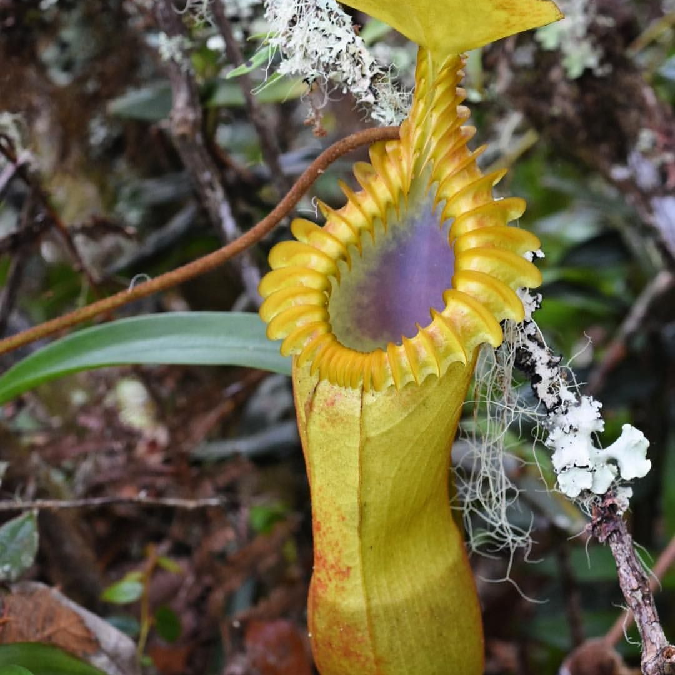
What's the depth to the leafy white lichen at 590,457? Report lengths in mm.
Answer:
261 mm
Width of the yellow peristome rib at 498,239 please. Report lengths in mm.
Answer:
5 mm
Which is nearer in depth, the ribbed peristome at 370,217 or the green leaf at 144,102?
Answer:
The ribbed peristome
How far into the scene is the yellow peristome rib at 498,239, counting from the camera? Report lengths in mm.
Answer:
261 mm
